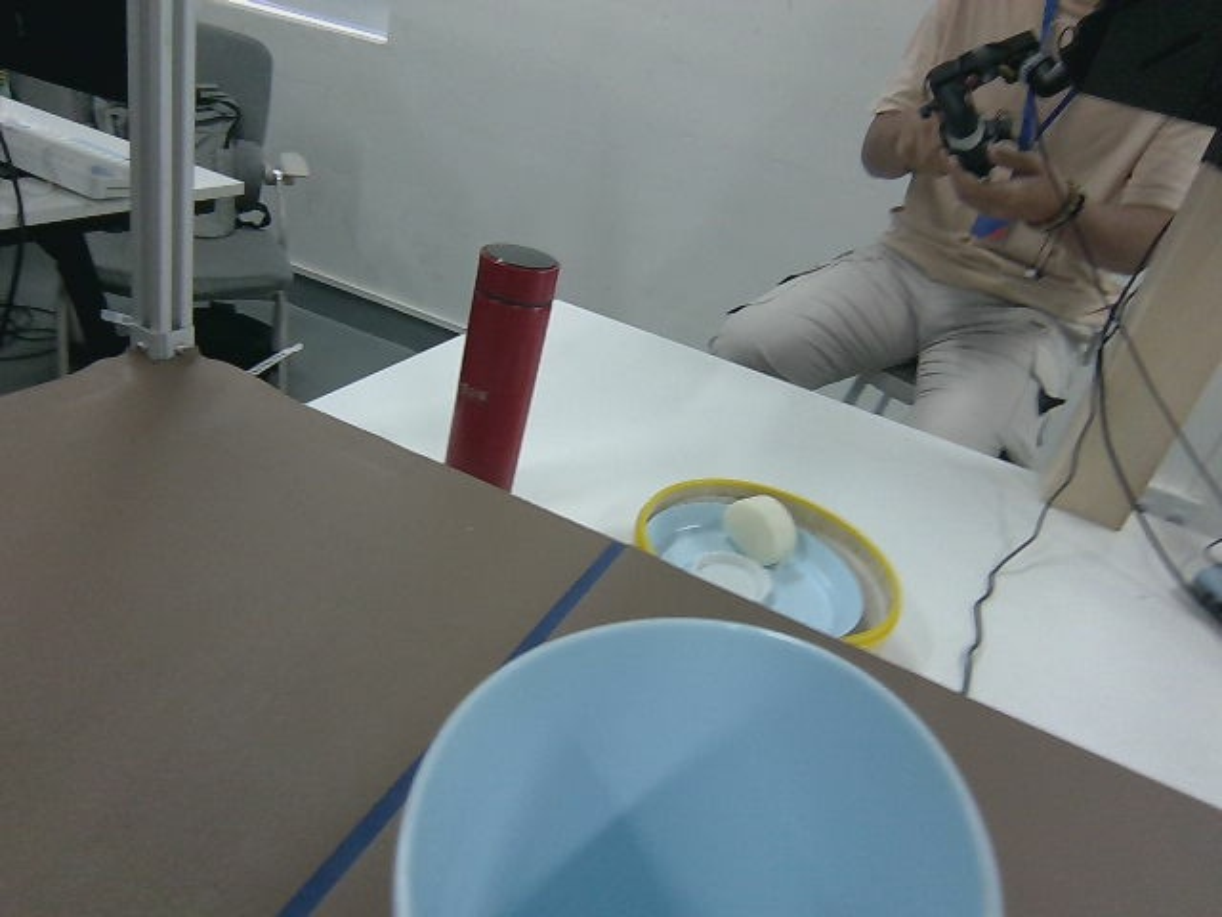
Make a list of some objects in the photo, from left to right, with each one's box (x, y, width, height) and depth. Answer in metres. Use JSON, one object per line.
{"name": "red thermos bottle", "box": [447, 245, 112, 244], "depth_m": 0.687}
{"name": "light blue plate", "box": [647, 501, 218, 137], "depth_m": 0.758}
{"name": "black monitor", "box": [1062, 0, 160, 128], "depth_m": 0.874}

